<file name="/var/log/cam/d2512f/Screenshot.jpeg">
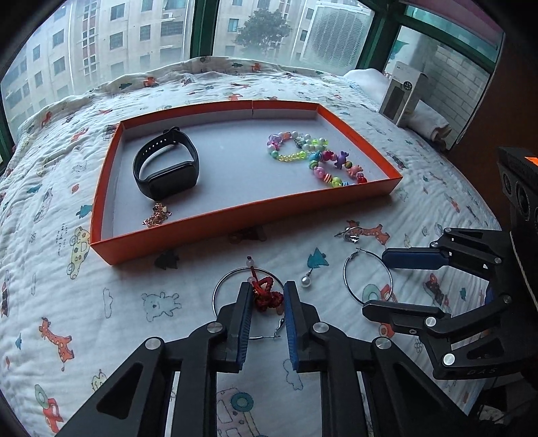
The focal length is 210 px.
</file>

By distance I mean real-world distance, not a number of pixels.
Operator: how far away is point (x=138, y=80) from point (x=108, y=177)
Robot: Around 36.7 cm.
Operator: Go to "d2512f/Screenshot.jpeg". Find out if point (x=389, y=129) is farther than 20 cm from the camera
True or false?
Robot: True.
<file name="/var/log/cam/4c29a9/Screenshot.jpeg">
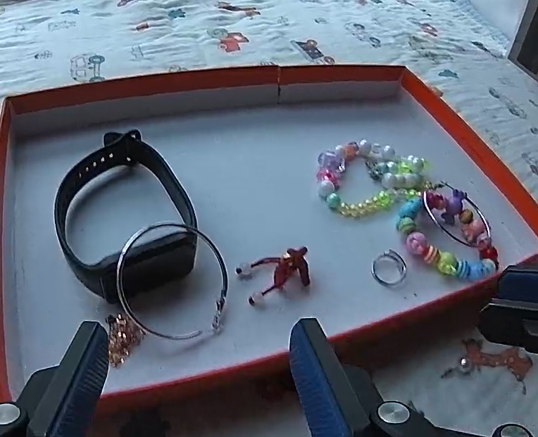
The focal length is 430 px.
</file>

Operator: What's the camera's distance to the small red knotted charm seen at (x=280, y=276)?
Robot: Around 19.8 cm.
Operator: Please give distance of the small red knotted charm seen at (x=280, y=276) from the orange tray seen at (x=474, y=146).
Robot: Around 18.5 cm.
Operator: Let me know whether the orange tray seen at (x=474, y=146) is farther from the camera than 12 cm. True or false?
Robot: True.
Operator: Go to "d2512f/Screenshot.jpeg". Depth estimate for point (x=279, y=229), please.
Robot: Around 16.5 cm.
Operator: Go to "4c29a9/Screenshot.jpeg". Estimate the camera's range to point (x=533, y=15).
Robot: Around 44.2 cm.
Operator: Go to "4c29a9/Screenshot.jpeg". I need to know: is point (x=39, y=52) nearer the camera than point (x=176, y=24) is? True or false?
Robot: True.
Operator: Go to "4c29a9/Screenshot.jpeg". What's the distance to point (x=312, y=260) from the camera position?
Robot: Around 21.8 cm.
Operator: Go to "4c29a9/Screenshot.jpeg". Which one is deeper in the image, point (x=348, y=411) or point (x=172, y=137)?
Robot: Point (x=172, y=137).
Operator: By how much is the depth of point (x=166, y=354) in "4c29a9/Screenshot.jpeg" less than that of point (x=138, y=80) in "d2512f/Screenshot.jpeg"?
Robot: 12.9 cm.
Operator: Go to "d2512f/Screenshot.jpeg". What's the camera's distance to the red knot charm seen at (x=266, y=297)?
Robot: Around 12.2 cm.
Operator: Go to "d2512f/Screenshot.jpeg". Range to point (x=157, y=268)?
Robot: Around 12.9 cm.
